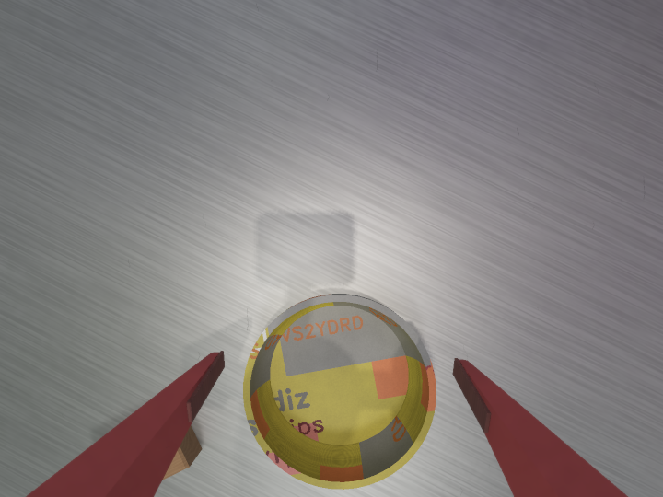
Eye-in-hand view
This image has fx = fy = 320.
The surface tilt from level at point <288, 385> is 0 deg.
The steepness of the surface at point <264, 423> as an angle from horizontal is 82 deg.
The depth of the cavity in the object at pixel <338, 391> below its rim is 2 centimetres.
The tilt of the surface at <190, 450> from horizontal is 90 deg.
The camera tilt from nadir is 2 deg.
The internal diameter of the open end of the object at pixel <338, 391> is 9 centimetres.
